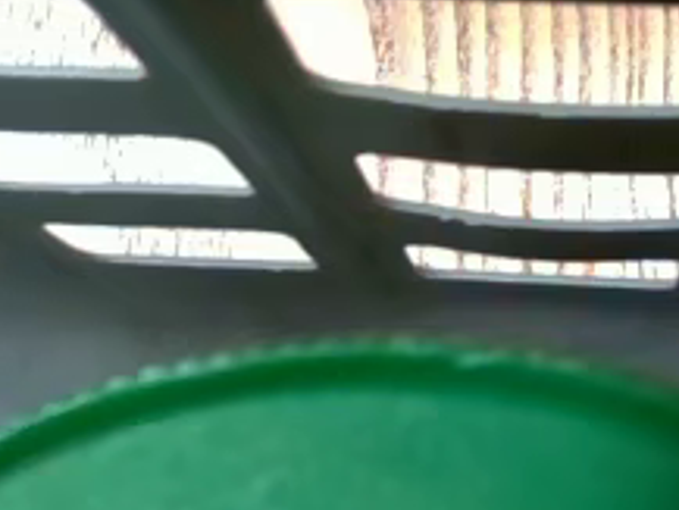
> What's the range from the camera to point column 86, row 330, in centimeters? Leave out the unit.
13
> Report the depth value at point column 652, row 229. (Unit: centimeters) Leave out the unit.
8
> Point column 229, row 120 and point column 499, row 308: which of them is farther from the lens?
point column 499, row 308
> which of point column 139, row 305 and point column 508, row 233 does the camera see from farther away
point column 139, row 305
